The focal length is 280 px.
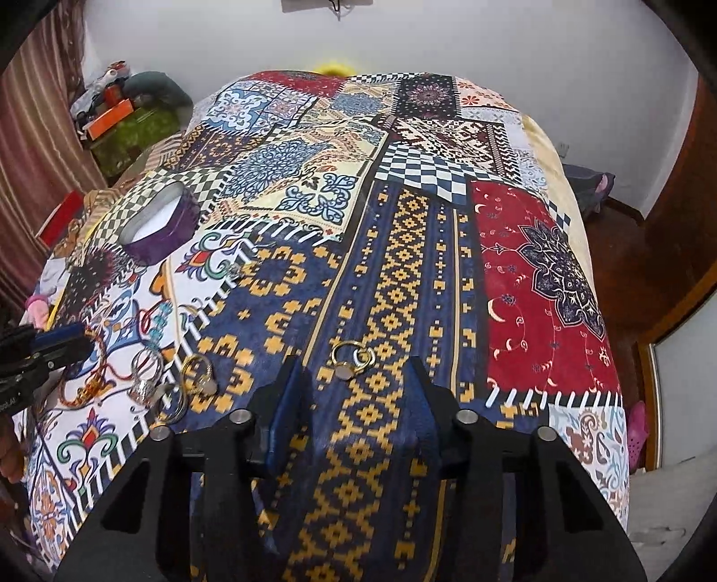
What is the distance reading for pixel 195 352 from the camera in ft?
0.414

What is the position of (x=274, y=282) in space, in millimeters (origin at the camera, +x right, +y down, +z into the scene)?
(-44, -8, 159)

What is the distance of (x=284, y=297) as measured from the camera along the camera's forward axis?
15.1cm

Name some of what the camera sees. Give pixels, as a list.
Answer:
- wooden floor [628,269]
- green box [130,130]

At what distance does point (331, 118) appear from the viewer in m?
0.473

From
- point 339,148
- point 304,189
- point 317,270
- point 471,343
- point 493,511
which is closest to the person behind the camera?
point 493,511

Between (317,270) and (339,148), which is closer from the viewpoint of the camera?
(317,270)

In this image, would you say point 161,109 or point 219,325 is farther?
point 161,109

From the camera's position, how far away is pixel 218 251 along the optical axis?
0.567 feet

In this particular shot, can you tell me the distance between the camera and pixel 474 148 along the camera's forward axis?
387 mm

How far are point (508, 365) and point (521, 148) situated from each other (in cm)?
43.5

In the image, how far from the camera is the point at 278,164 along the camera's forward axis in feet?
0.919

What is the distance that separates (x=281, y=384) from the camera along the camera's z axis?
96 mm

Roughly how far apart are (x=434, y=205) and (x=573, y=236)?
0.822 feet

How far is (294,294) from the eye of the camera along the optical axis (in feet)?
0.502

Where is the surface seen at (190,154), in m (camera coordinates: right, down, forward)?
(-0.289, -0.259, 0.395)

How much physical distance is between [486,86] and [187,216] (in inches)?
53.94

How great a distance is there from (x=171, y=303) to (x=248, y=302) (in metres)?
0.057
